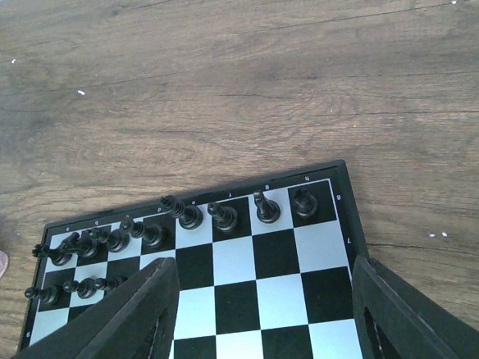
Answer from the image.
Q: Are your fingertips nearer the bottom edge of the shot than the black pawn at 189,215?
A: yes
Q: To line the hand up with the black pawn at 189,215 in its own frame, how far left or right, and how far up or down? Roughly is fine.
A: 2 inches left; 3 inches down
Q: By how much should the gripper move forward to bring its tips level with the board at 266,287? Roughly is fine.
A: 4 inches
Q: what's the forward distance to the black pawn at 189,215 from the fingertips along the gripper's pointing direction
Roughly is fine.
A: 5 inches
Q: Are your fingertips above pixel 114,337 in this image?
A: yes
